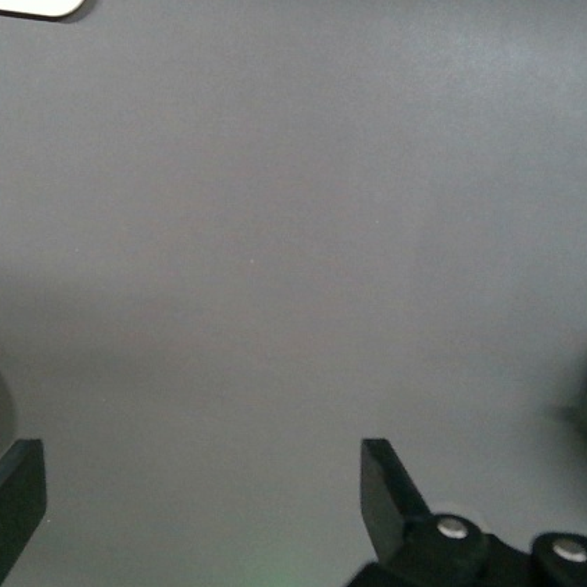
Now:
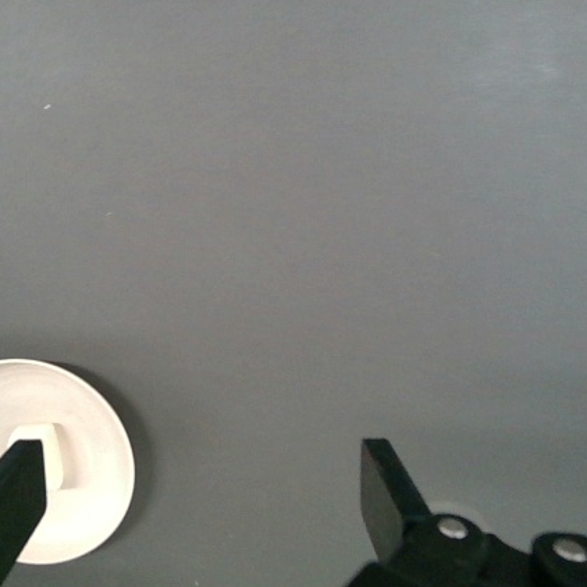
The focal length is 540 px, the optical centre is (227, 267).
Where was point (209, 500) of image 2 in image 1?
[56, 453]
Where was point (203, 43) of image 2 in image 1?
[60, 65]
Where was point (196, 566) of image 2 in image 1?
[45, 508]
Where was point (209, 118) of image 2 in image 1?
[63, 130]
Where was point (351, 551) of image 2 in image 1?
[172, 505]
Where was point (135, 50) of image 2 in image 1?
[2, 65]
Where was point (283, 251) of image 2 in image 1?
[121, 249]
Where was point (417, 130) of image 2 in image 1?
[238, 155]
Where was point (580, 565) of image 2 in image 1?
on the gripper
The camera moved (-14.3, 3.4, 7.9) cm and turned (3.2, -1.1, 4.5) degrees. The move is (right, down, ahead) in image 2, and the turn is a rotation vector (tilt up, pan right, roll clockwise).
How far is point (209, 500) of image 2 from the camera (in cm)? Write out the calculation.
Same point in image 1: (56, 453)
Lens distortion: small
Without the rotation = (56, 453) rotated by (-3.2, 1.1, -4.5) degrees = (80, 499)
Parallax in x = 80 - 209 = -129 px
Pixels from centre = 80 - 227 = -147 px
Depth = (focal length * move right - pixels from centre * move ahead) / parallax = (540 * (-14.3) - (-147) * 7.9) / (-129) = (-7722 - (-1161.3)) / (-129) = -6560.7 / (-129) = 50.9 cm
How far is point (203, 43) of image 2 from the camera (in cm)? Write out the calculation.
Same point in image 1: (60, 65)
Lens distortion: small
Without the rotation = (60, 65) rotated by (-3.2, 1.1, -4.5) degrees = (60, 113)
Parallax in x = 60 - 203 = -143 px
Pixels from centre = 60 - 227 = -167 px
Depth = (focal length * move right - pixels from centre * move ahead) / parallax = (540 * (-14.3) - (-167) * 7.9) / (-143) = (-7722 - (-1319.3)) / (-143) = -6402.7 / (-143) = 44.8 cm
